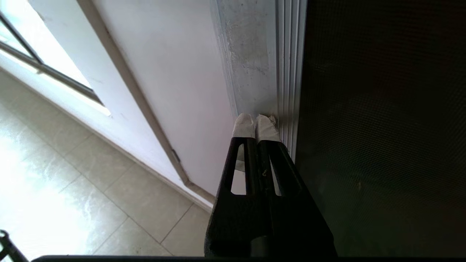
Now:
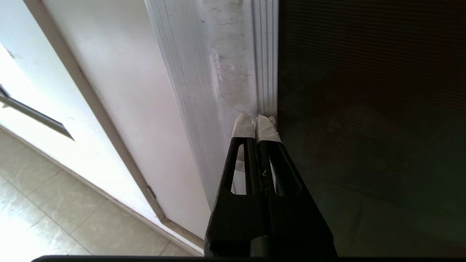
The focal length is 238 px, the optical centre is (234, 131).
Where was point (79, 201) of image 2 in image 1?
[109, 163]
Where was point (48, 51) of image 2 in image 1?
[76, 11]
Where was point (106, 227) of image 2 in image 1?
[135, 187]
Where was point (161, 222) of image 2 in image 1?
[185, 185]
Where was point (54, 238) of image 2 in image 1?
[90, 195]
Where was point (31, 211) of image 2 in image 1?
[69, 170]
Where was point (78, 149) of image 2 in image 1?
[106, 114]
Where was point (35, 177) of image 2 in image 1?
[70, 140]
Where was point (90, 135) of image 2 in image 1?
[118, 99]
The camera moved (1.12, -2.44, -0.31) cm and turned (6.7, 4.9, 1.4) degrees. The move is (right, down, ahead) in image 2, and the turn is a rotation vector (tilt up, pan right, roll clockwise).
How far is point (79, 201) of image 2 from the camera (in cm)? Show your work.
In image 1: (109, 163)
Lens distortion: small
Without the rotation = (109, 163) rotated by (-6.7, -4.9, -1.4) degrees = (79, 198)
Disparity in y = 198 − 201 = -3 px, too small to triangulate
Depth ≈ 166.7 cm
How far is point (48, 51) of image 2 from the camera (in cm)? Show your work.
In image 1: (76, 11)
Lens distortion: small
Without the rotation = (76, 11) rotated by (-6.7, -4.9, -1.4) degrees = (51, 42)
Disparity in y = 42 − 51 = -9 px, too small to triangulate
Depth ≈ 66.1 cm
